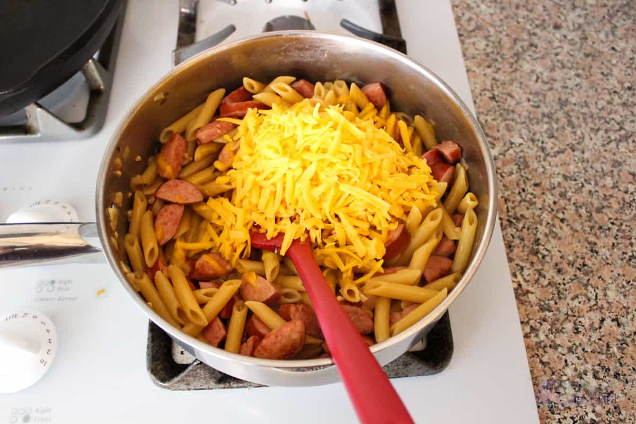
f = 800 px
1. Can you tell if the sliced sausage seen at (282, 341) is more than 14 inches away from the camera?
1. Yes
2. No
1
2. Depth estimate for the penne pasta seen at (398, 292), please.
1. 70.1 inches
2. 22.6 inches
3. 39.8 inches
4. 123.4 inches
2
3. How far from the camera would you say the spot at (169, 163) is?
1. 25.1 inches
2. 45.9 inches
1
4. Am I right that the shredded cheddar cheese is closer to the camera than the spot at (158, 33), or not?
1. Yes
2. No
1
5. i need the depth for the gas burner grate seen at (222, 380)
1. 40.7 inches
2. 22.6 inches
2
